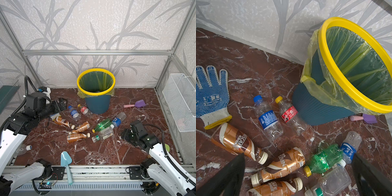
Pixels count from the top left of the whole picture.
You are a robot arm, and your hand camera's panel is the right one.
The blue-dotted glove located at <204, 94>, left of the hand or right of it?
left
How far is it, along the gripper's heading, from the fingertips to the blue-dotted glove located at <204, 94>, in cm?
approx. 27.7 cm
